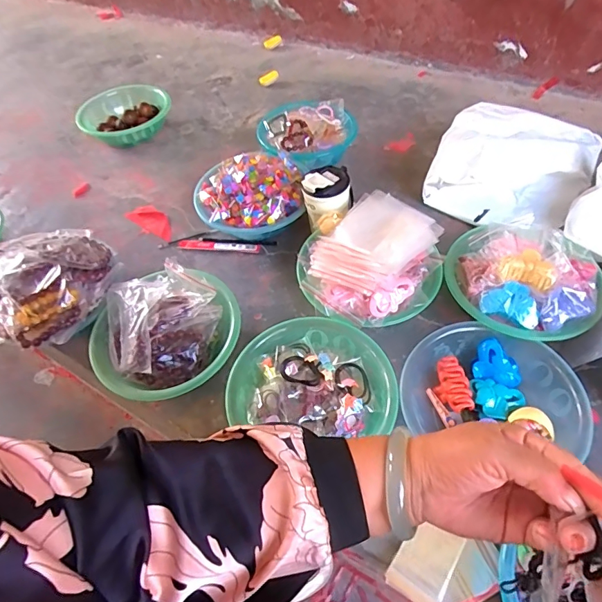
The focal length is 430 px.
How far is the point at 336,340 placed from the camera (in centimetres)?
67.8

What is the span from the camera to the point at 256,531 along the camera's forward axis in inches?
11.16

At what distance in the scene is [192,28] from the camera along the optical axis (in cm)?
158.1

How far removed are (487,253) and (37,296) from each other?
0.751 metres

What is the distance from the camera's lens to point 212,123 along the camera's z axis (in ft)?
3.872

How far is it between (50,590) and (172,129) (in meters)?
1.153

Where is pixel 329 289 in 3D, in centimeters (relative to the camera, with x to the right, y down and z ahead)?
(4.5, -1.9, 68.9)

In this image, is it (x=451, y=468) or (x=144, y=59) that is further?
(x=144, y=59)

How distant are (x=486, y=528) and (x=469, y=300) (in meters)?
0.454

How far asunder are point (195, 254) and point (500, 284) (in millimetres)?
575

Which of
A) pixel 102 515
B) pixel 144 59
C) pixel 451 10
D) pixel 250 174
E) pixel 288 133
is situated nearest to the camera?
pixel 102 515

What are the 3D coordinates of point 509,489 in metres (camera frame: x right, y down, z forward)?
(0.142, 0.128, 0.289)

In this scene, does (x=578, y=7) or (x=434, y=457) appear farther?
(x=578, y=7)

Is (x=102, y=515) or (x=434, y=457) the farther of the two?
(x=434, y=457)

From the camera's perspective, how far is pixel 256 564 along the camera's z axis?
0.945 feet

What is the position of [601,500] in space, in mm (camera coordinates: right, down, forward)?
(172, 114, 243)

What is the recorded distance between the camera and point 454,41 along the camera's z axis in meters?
1.177

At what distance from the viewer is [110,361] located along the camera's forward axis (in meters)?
0.691

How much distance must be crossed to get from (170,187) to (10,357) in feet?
1.811

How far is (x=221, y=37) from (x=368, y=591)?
1625 mm

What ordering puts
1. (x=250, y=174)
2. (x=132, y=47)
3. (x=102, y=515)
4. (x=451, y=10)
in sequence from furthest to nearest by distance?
(x=132, y=47) → (x=451, y=10) → (x=250, y=174) → (x=102, y=515)

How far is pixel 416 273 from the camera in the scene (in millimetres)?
717

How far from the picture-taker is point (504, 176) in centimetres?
85.1
